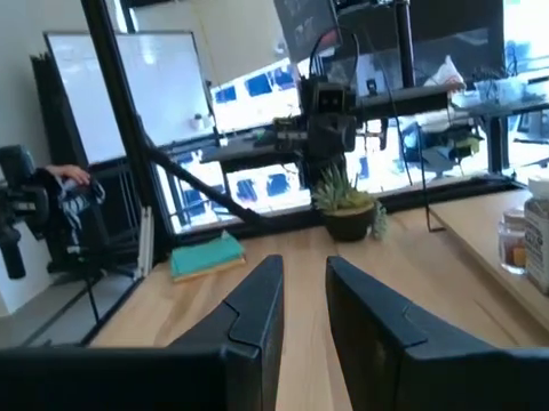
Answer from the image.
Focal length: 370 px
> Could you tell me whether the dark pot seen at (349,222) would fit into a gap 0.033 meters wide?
No
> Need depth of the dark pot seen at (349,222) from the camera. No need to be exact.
It's roughly 0.64 meters from the lens.
